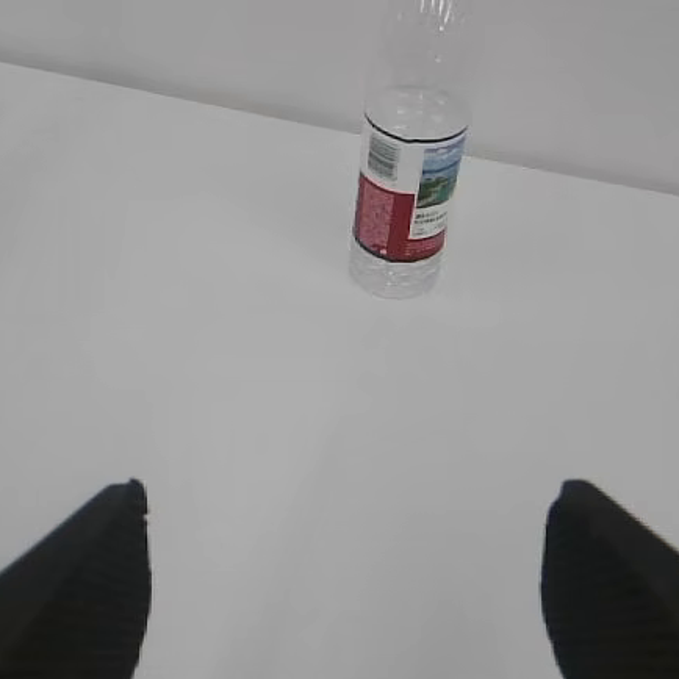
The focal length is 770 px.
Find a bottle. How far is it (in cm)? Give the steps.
Pixel: (415, 124)
Edges: (362, 141), (461, 152)
Size in the image = √((461 - 362)² + (152 - 141)²) = 100 px
Actual size ≈ 5.9 cm
Depth = focal length × actual size / size in the image = 770 × 5.9 / 100 = 45.4 cm
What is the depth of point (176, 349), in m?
0.471
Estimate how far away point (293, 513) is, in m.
0.394
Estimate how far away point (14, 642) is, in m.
0.076
